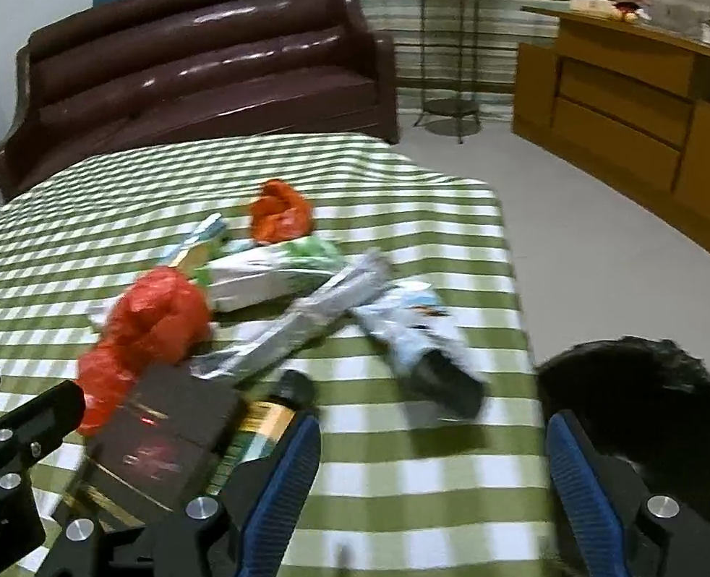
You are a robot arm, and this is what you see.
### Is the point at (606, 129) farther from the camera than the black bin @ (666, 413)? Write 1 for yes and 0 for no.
1

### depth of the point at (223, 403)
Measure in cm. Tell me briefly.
The distance between the lens and the point at (223, 403) is 14.7 centimeters.

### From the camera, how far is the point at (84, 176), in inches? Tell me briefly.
Looking through the camera, the point at (84, 176) is about 20.9 inches away.

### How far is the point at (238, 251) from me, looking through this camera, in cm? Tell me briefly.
The point at (238, 251) lies at roughly 26.7 centimeters from the camera.

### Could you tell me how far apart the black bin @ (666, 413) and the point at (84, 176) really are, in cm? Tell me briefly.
The distance of the black bin @ (666, 413) from the point at (84, 176) is about 72.7 centimeters.

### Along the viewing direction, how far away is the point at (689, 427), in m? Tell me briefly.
The point at (689, 427) lies at roughly 0.267 meters from the camera.

